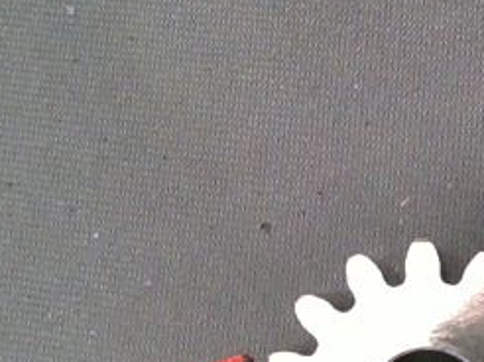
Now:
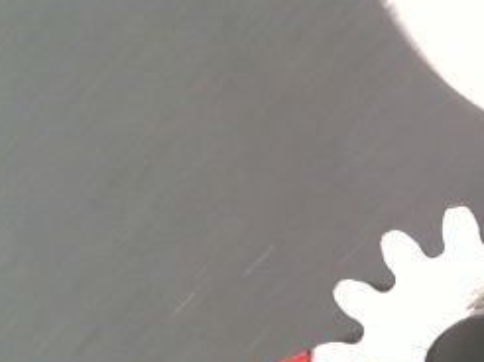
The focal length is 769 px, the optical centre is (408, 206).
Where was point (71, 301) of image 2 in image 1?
[255, 165]
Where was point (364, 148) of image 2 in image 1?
out of view
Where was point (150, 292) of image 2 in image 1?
[362, 171]
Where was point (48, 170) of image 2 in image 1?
out of view
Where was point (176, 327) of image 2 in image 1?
[390, 224]
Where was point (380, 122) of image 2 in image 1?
out of view
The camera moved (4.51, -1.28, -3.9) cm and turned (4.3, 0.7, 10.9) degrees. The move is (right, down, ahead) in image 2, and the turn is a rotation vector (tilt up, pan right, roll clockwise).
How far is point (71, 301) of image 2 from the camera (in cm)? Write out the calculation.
Same point in image 1: (255, 165)
Lens distortion: small
Without the rotation = (255, 165) rotated by (-4.3, -0.7, -10.9) degrees = (246, 253)
Disparity in x = 246 - 71 = 175 px
Pixels from centre = 246 - 408 = -162 px
Depth = (focal length * move right - pixels from centre * move ahead) / disparity = (769 * 4.51 - (-162) * (-3.9)) / 175 = (3468.19 - 631.8) / 175 = 2836.39 / 175 = 16.2 cm
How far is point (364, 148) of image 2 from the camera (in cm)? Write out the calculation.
Same point in image 1: out of view, so can't triangulate
Depth: about 16.0 cm
